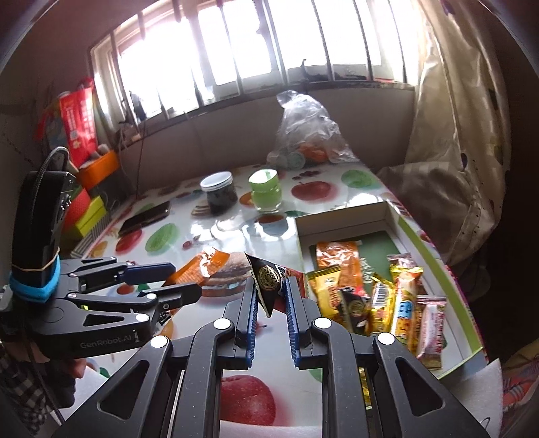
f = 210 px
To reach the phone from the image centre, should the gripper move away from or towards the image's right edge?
Away from.
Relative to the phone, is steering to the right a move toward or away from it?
Away from.
